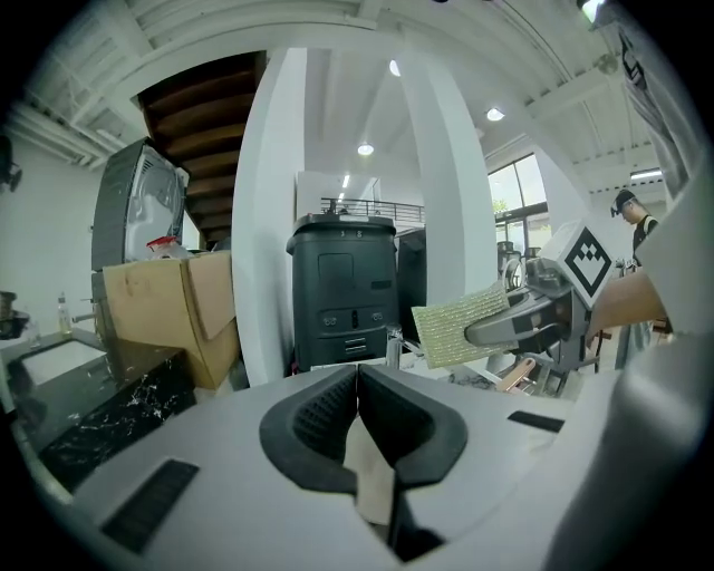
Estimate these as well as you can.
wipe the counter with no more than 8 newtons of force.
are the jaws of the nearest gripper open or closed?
closed, the tips are touching

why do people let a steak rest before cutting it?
resting helps the meat hold on to its juices when it's sliced.

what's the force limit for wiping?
8 newtons

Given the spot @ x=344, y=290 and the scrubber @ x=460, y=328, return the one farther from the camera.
The spot @ x=344, y=290.

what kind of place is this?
it's a bright indoor space with white walls, white pillars and a high ceiling.

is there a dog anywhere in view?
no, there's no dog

